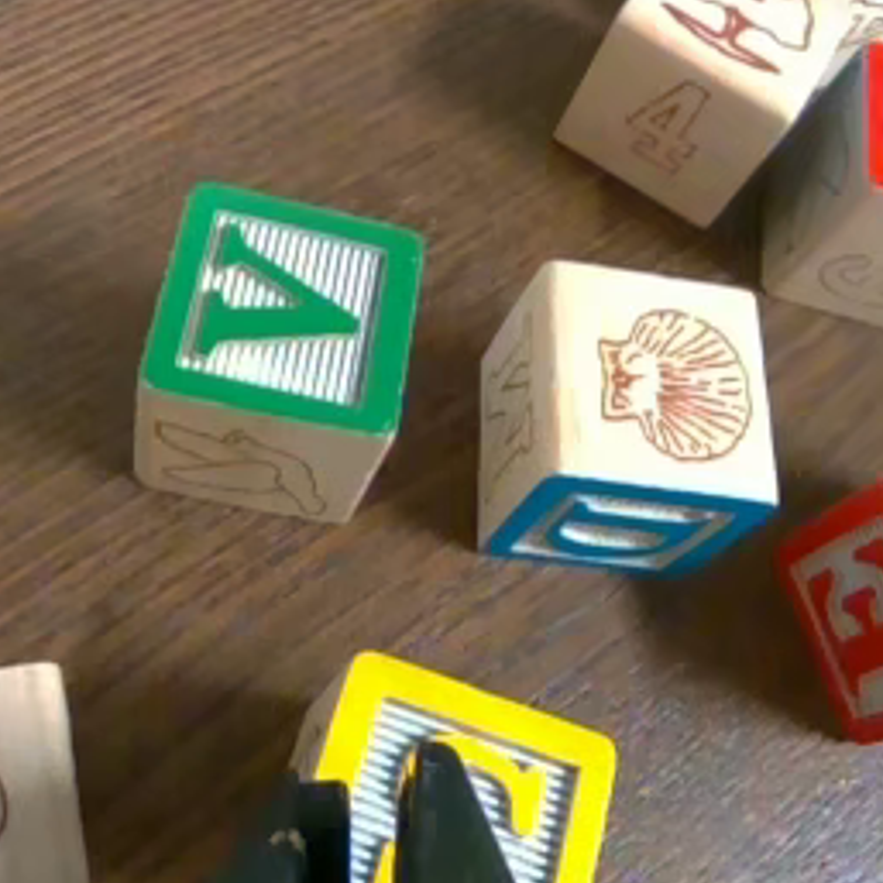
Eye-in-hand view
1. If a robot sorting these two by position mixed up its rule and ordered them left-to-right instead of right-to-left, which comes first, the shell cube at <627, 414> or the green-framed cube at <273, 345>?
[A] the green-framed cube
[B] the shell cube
[A] the green-framed cube
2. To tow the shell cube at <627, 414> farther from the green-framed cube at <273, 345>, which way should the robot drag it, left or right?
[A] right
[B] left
[A] right
